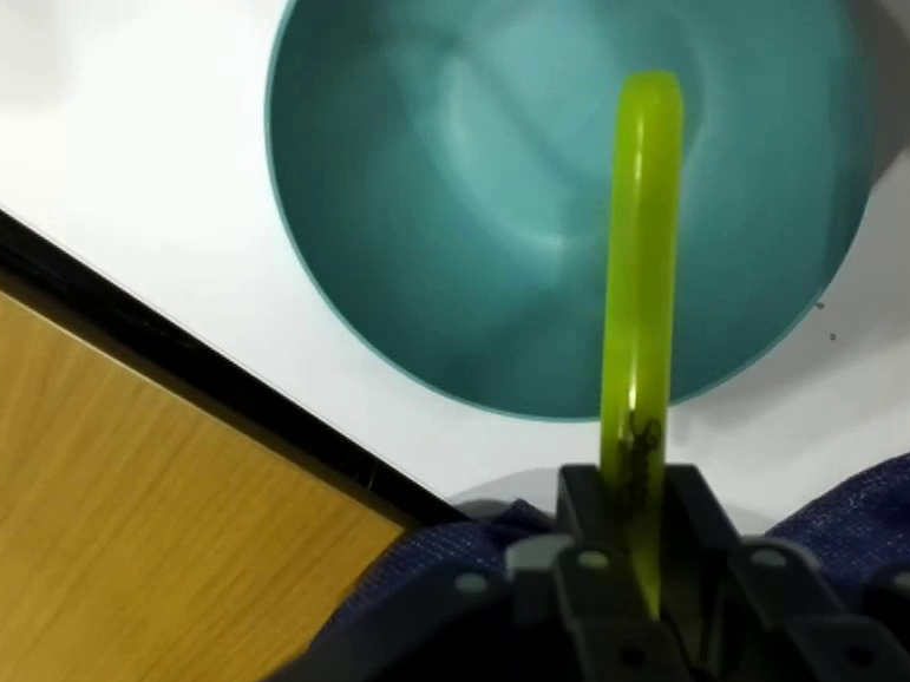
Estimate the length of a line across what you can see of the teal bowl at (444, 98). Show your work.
Actual size: about 16.7 cm
Edge pixels: (281, 209), (863, 209)
Size in the image = 863 - 281 = 582 px
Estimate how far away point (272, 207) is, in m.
0.333
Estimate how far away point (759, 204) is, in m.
0.282
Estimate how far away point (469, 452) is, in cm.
39.4
